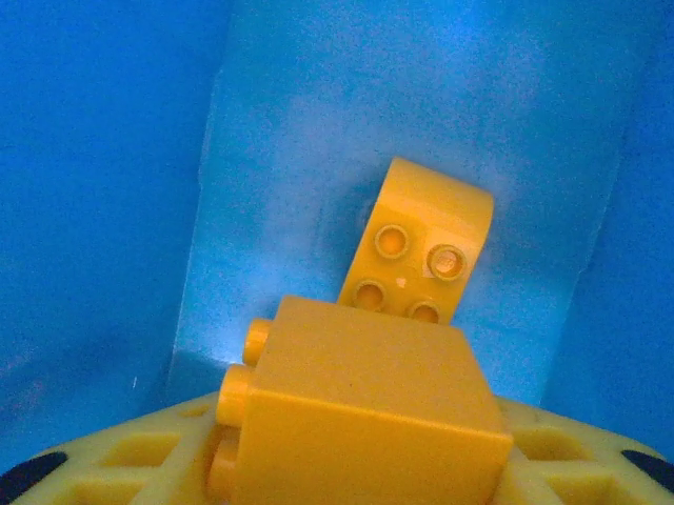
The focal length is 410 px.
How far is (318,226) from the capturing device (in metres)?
0.133

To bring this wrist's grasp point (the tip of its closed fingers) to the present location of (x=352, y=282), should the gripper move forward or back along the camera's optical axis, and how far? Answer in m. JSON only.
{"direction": "forward", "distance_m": 0.021}

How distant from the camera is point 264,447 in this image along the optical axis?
0.060 metres

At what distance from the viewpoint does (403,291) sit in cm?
11.4

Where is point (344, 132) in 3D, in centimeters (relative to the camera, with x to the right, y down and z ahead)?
(0.2, -3.8, 12.9)

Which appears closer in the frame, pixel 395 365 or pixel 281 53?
pixel 395 365

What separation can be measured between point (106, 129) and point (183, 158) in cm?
3.3

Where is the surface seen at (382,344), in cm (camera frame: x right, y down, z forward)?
(0.8, 1.7, 7.6)

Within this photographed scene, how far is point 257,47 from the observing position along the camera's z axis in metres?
0.128

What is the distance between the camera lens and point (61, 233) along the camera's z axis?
83 mm

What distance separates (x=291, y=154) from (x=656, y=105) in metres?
0.107

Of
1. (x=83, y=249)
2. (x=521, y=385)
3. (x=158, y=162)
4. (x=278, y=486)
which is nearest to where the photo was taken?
(x=278, y=486)

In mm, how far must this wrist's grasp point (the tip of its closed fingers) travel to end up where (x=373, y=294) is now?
33

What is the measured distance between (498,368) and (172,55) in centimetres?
13.5

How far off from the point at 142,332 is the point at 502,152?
0.400ft

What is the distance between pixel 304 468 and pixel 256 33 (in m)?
0.122

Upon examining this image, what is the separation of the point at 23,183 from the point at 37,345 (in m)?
0.033

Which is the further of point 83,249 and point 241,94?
point 241,94

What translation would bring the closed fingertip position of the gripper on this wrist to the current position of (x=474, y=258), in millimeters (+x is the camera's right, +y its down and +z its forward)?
(35, -34, 17)

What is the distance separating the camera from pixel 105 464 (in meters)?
0.064

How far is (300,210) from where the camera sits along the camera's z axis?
133 mm

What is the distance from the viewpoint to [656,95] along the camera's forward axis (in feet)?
0.383

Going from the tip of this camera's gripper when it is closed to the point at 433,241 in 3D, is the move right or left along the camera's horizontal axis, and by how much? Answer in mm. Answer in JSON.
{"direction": "right", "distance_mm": 25}

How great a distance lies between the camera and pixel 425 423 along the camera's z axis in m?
0.059

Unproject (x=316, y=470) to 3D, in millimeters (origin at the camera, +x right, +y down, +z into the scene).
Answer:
(-3, 33, 61)

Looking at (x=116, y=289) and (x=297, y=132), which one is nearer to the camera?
(x=116, y=289)

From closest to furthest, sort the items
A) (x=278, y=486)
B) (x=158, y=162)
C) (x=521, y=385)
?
(x=278, y=486) → (x=158, y=162) → (x=521, y=385)
